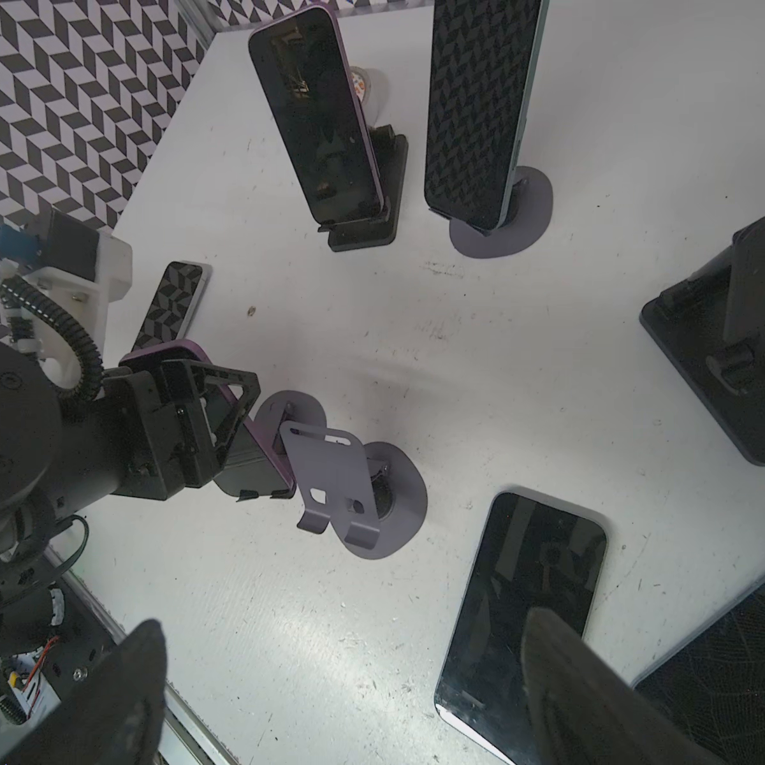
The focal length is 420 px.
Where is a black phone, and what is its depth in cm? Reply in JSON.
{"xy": [484, 33], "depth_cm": 24.2}
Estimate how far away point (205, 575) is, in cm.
38.8
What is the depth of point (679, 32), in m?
0.341
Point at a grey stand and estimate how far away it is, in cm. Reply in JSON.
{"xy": [530, 211], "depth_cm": 35.1}
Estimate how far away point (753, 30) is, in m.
0.317
